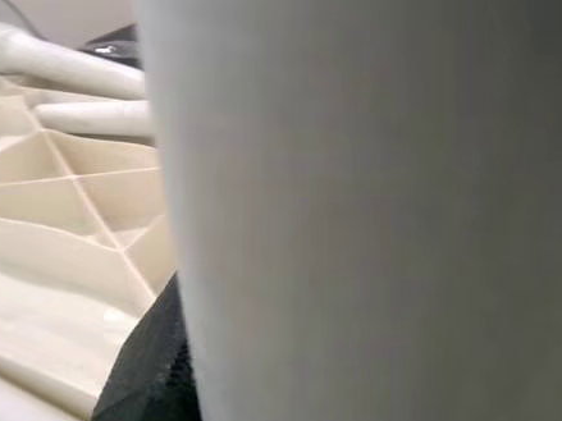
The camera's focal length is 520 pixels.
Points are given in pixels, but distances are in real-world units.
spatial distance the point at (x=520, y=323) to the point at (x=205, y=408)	4 centimetres
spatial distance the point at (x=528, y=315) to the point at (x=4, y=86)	42 centimetres
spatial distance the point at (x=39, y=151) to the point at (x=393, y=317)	32 centimetres
